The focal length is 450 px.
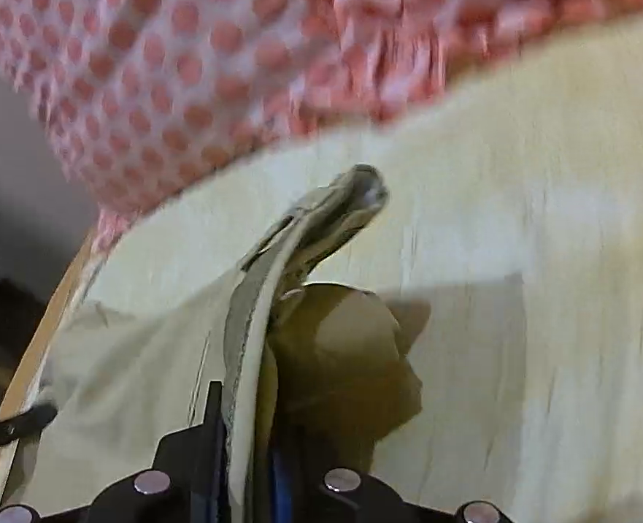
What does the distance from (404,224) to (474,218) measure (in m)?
0.04

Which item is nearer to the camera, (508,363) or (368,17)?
(508,363)

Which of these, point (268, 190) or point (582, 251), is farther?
point (268, 190)

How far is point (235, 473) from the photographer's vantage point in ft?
0.27

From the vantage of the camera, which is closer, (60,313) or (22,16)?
(22,16)

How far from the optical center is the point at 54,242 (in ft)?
3.02

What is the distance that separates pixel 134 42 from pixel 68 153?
0.20 m

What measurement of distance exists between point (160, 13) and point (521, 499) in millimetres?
388

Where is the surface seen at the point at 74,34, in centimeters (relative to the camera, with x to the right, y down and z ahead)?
(-22.8, -22.6, 34.9)

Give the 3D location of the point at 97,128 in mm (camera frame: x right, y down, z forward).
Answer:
(-228, -143, 414)

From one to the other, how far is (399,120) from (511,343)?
162mm

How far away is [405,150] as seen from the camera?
232 mm

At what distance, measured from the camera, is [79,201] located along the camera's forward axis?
77.5 centimetres

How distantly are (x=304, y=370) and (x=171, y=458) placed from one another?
1.85 inches

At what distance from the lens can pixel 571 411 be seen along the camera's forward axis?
10.5cm

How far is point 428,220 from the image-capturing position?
19.0cm

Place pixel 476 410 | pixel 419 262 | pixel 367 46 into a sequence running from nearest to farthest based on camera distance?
pixel 476 410 → pixel 419 262 → pixel 367 46

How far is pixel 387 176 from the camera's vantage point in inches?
9.06

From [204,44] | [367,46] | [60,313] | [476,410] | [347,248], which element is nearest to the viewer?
[476,410]

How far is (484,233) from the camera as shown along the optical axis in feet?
0.54

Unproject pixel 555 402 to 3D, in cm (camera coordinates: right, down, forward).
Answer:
(6.7, 3.8, 11.0)

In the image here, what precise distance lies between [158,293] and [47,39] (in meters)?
0.30

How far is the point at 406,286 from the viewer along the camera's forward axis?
17.6 cm
